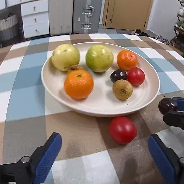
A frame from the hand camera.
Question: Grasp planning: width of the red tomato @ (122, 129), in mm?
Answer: I'd put it at 33 millimetres.

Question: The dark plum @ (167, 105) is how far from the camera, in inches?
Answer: 6.0 inches or so.

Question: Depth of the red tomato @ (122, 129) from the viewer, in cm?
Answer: 14.4 centimetres or so.

